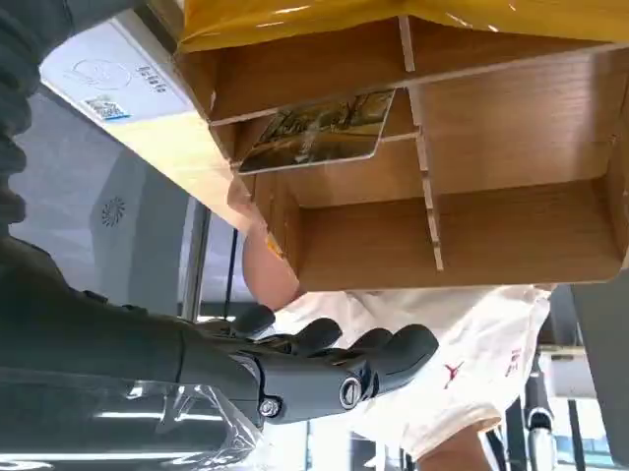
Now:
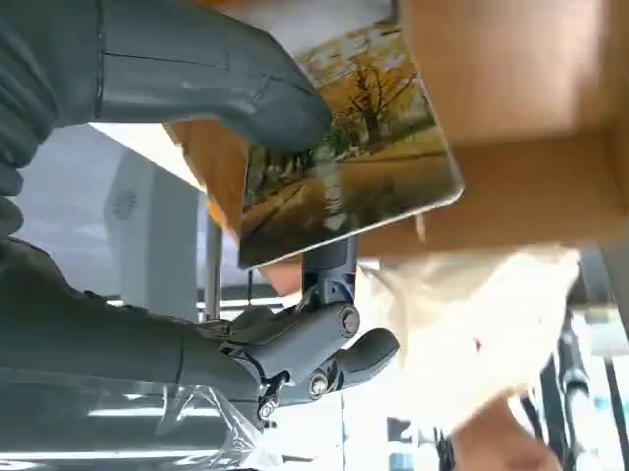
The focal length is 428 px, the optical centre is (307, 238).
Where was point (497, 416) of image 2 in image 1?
[466, 445]
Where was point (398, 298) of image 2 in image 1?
[378, 322]
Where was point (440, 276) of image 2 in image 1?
[421, 305]
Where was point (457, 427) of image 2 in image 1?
[427, 454]
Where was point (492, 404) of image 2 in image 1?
[462, 433]
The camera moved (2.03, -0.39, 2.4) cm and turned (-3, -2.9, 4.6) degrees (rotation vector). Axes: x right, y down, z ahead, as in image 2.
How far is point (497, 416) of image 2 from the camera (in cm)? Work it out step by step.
Match in image 1: (466, 445)
Lens distortion: small
Without the rotation = (466, 445) rotated by (3, 2.9, -4.6) degrees = (502, 408)
Disparity in y = 408 - 416 = -8 px, too small to triangulate
Estimated depth ~ 75.5 cm
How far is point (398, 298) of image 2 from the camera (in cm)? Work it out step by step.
Match in image 1: (378, 322)
Lens distortion: small
Without the rotation = (378, 322) rotated by (3, 2.9, -4.6) degrees = (405, 293)
Disparity in x = 405 - 398 = 7 px, too small to triangulate
Estimated depth ~ 69.2 cm
